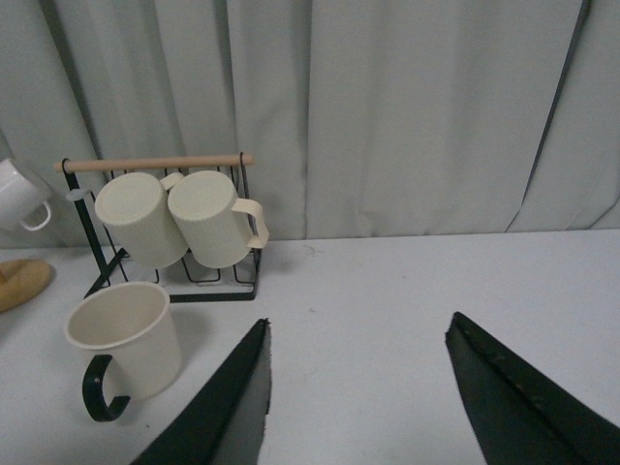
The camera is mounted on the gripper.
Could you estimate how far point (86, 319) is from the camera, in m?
It's about 0.375 m away.

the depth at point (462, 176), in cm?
I'd estimate 55.7 cm.

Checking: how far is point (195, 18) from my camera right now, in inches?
Its depth is about 16.8 in.

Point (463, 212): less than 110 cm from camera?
yes

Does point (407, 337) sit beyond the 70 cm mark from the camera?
no

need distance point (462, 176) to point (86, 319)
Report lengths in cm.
It's about 50.4 cm.

